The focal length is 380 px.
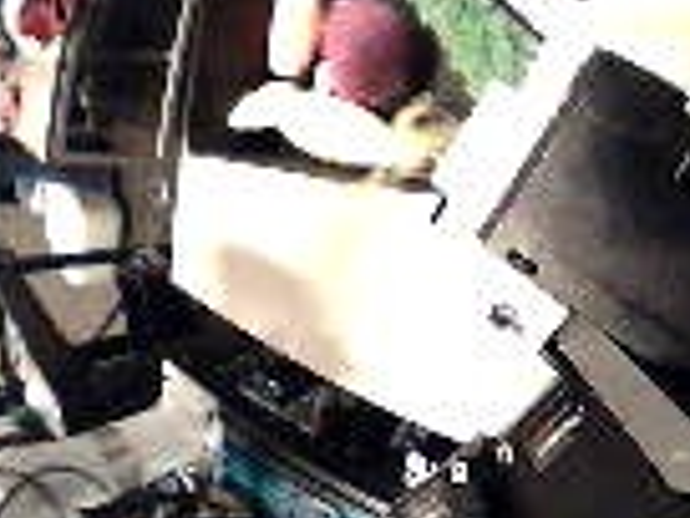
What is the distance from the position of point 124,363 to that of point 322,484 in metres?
0.503

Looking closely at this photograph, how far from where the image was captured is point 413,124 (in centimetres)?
27.9

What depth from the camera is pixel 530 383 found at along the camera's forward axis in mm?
361

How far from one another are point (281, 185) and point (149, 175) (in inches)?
66.70

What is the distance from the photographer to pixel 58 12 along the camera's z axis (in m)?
0.952

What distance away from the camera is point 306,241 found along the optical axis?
0.482 meters

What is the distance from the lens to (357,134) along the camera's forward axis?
0.296 m

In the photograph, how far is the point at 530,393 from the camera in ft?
1.190

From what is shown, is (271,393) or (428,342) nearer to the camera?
(428,342)

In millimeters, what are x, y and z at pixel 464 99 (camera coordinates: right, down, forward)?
(113, -148, 330)

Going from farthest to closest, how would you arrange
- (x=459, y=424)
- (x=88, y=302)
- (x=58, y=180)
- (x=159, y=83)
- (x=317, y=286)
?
(x=88, y=302) > (x=58, y=180) > (x=159, y=83) > (x=317, y=286) > (x=459, y=424)

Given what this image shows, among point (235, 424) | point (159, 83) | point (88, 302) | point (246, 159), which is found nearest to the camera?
point (246, 159)

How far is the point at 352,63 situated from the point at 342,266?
0.237m

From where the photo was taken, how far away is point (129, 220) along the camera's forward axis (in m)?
2.054

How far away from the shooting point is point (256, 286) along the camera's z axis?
54.7cm

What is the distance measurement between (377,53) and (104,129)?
2467mm

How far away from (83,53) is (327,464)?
10.033 feet

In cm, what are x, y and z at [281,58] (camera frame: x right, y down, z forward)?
(-6.7, -19.5, 34.3)

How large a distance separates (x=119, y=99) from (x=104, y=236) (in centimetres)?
80.7

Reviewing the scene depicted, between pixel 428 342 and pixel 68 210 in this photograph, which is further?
pixel 68 210

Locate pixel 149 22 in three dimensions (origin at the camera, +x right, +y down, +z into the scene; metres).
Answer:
(-1.121, -1.213, 1.715)

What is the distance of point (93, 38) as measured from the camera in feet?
7.083

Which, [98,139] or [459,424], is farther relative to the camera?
[98,139]
